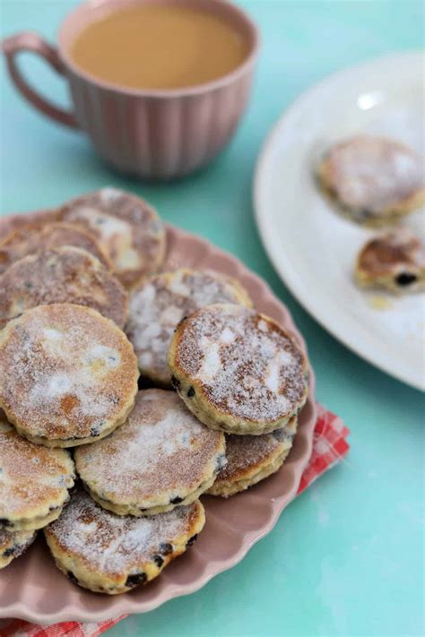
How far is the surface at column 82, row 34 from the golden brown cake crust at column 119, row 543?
~0.337 m

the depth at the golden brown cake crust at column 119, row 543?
~0.446 m

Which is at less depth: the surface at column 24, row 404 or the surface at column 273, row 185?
The surface at column 24, row 404

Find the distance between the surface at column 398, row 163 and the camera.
~0.644 m

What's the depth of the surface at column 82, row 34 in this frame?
~0.651 m

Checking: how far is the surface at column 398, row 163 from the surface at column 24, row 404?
~0.297 m

